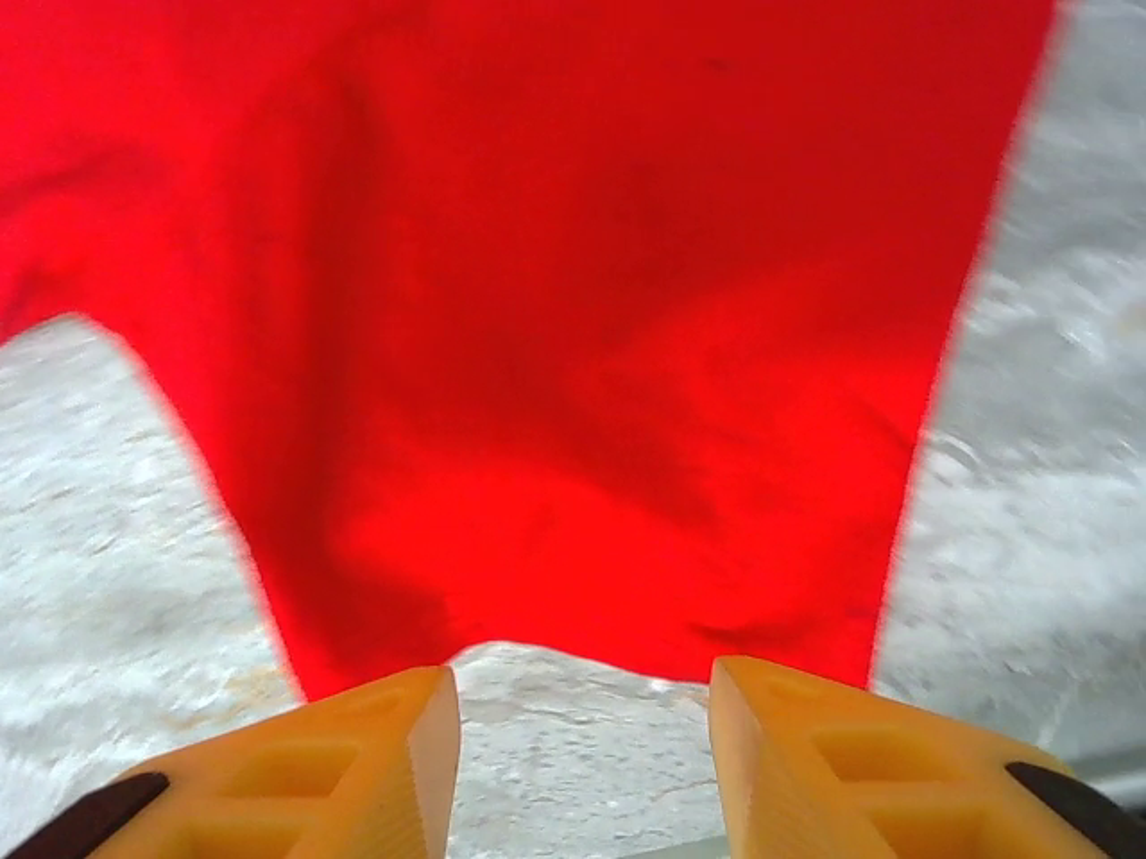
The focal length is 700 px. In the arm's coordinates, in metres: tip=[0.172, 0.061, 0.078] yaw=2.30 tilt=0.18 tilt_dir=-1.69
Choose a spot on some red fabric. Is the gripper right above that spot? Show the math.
Red fabric: pixel (534, 312)
Where the gripper would land: (616, 498)
Gap right in the picture ≈ -0.017 m
Gap up in the picture ≈ 0.042 m
Picture right, in the arm's axes = (cos(yaw), sin(yaw)) = (cos(2.30), sin(2.30)) = (-0.666, 0.746)
Picture up, in the arm's axes = (-sin(yaw), cos(yaw)) = (-0.746, -0.666)
Move = gap right · picture right + gap up · picture up = -0.017 · (-0.666, 0.746) + 0.042 · (-0.746, -0.666) = (-0.020, -0.041) m
Target = tip + move = (0.172, 0.061) + (-0.020, -0.041) = (0.152, 0.020) m
Distance to move = √((-0.020)² + (-0.041)²) = 0.046 m
Lined up (within 0.02 m)? 0.046 ≥ 0.02, so no
